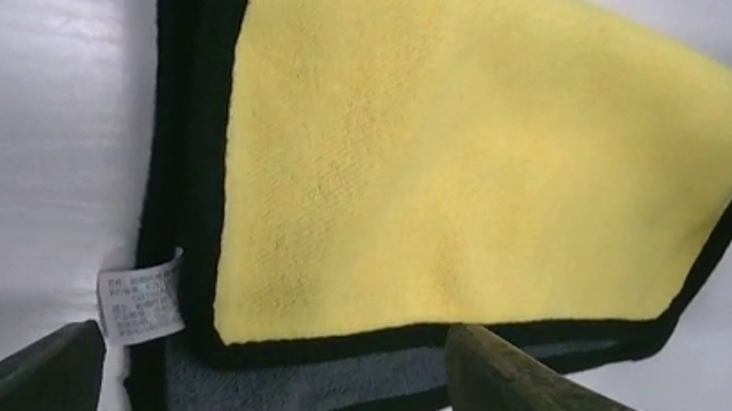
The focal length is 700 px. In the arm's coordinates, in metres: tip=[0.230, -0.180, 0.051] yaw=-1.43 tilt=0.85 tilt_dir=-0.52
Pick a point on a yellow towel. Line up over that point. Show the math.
Yellow towel: at (431, 139)
Going straight down, the gripper lands at: (189, 291)
Gap right in the image ≈ 0.088 m
Gap up in the image ≈ 0.034 m
Image right, in the arm's axes = (cos(yaw), sin(yaw)) = (cos(-1.43), sin(-1.43)) = (0.140, -0.990)
Image up, in the arm's axes = (-sin(yaw), cos(yaw)) = (0.990, 0.140)
Move = gap right × image right + gap up × image up = 0.088 × (0.140, -0.990) + 0.034 × (0.990, 0.140) = (0.046, -0.082) m
New position = tip + move = (0.230, -0.180) + (0.046, -0.082) = (0.276, -0.262) m
Distance to move = √(0.046² + (-0.082)²) = 0.094 m
Lined up before moving (within 0.02 m)? 0.094 ≥ 0.02, so no
